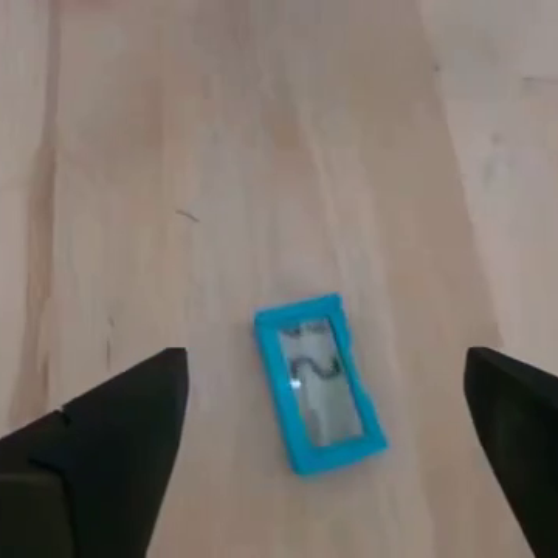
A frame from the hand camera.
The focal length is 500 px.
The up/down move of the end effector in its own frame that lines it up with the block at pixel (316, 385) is 5 cm down.
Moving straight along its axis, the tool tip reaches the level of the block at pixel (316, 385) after 8 cm.
